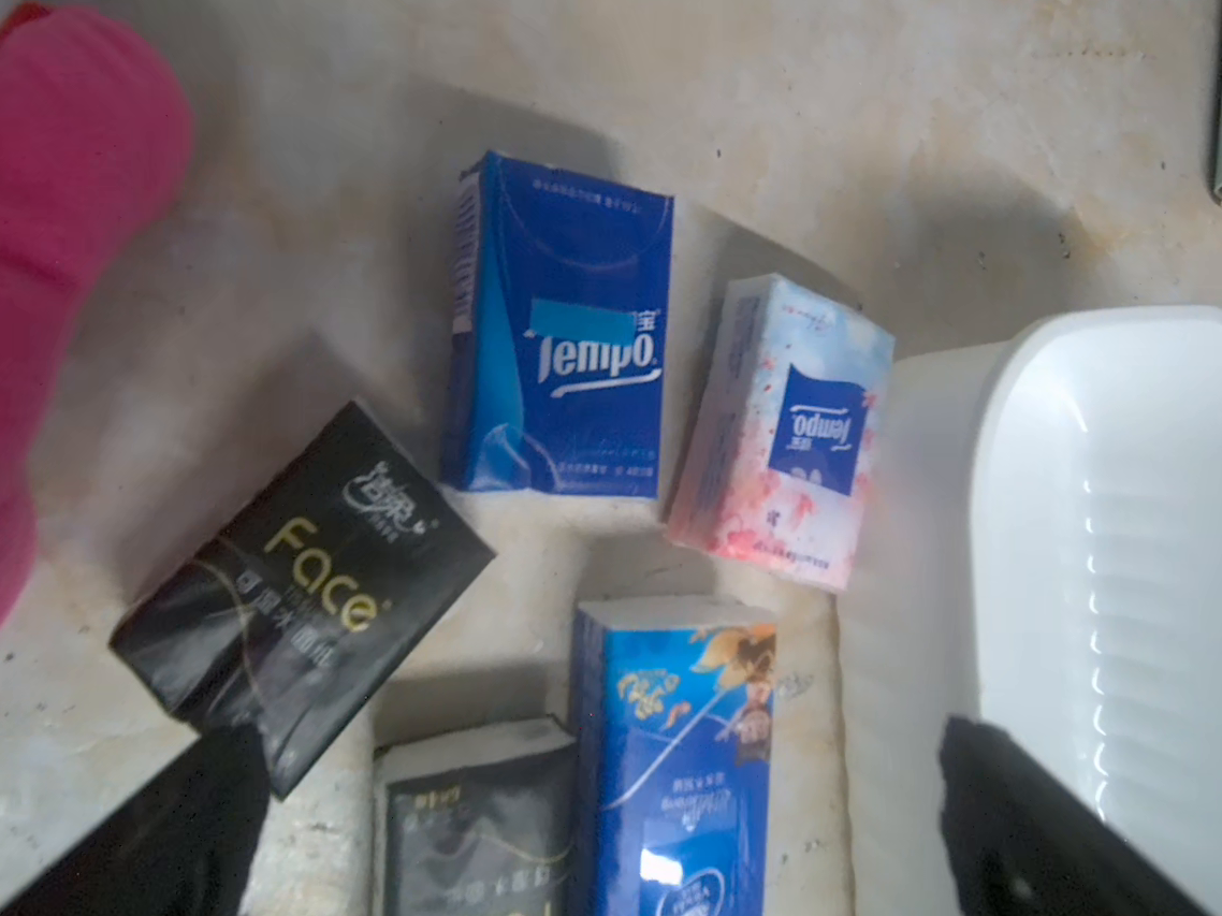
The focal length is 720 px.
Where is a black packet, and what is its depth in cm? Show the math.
Location: (477, 877)
Opposite edges: (372, 851), (568, 858)
Span in pixels = sqrt((568 - 372)^2 + (858 - 851)^2) = 196 px
Actual span ≈ 4.4 cm
Depth = focal length * actual span / span in pixels = 720 * 4.4 / 196 = 16.2 cm
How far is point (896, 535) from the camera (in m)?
0.20
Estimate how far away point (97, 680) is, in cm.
15.0
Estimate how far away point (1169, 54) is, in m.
0.35
